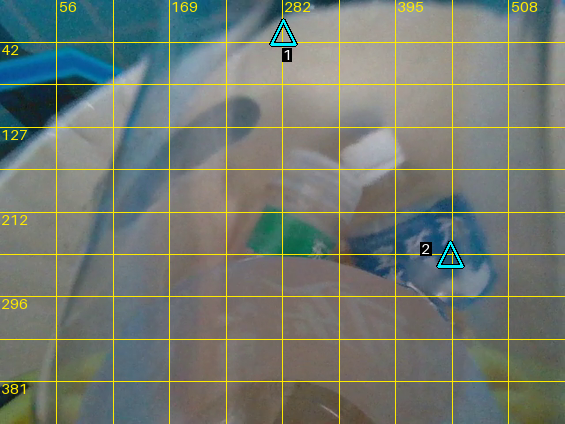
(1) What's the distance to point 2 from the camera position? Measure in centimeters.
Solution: roughly 15.4 centimeters
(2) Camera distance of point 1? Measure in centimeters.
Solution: roughly 14.1 centimeters
